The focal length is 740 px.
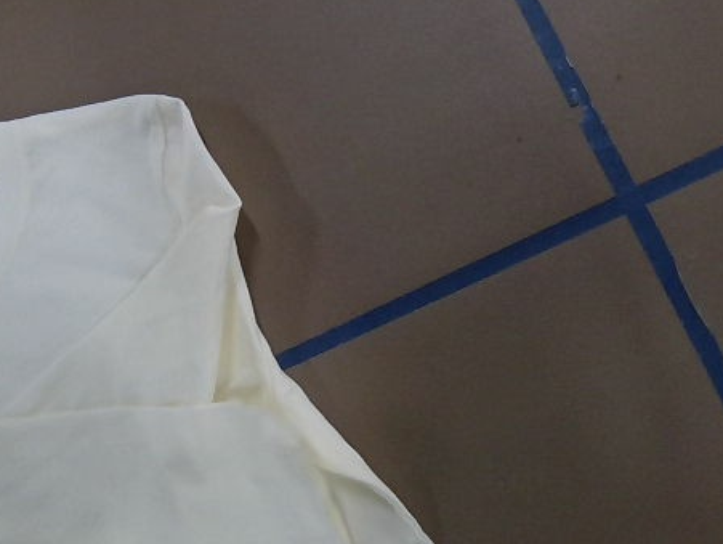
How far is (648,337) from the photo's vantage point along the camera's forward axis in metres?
0.360

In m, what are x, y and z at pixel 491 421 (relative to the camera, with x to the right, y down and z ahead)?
(0.065, 0.075, 0.377)

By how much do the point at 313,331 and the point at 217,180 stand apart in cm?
9.8

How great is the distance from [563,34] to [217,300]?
22.6cm

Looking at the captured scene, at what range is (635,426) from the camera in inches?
14.13

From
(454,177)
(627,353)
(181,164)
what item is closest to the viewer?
(627,353)

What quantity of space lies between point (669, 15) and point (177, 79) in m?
0.270

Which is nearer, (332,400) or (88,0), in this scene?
(332,400)

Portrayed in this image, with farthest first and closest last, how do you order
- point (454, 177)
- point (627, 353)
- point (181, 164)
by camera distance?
point (181, 164)
point (454, 177)
point (627, 353)

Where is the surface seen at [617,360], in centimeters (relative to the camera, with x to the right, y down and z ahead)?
(12.3, 4.2, 36.3)

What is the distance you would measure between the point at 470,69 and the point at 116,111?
0.216 meters

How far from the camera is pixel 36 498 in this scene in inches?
17.51

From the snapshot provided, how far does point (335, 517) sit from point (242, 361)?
0.095 m

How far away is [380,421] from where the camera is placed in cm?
39.2

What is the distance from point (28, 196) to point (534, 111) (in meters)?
0.313

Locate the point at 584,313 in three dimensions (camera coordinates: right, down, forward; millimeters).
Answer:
(109, 20, 368)

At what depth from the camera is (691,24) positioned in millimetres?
364

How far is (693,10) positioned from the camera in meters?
0.364

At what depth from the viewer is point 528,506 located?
1.212 feet

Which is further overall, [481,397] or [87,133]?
[87,133]

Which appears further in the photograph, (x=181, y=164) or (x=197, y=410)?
(x=181, y=164)

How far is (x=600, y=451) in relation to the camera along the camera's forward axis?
0.362 metres

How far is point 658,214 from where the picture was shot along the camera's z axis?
0.362 m
